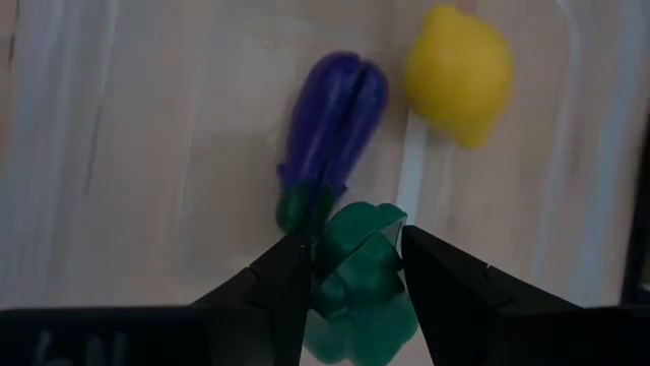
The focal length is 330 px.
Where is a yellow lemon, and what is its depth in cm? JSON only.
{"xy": [458, 70], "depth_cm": 12.7}
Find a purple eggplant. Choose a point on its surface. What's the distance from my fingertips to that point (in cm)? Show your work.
Where the fingertips would meet: at (358, 244), depth ≈ 11.0 cm
Purple eggplant: at (330, 132), depth ≈ 12.0 cm
Ahead = object depth − fingertip depth = 12.0 − 11.0 = 1.0 cm
Right of the fingertips ≈ -0.9 cm
Down from the fingertips ≈ -3.9 cm
Total distance = √(ahead² + right² + down²) = √(1.0² + (-0.9)² + (-3.9)²) = 4.1 cm
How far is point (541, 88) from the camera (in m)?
0.194
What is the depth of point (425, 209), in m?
0.175
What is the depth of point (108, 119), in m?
0.128
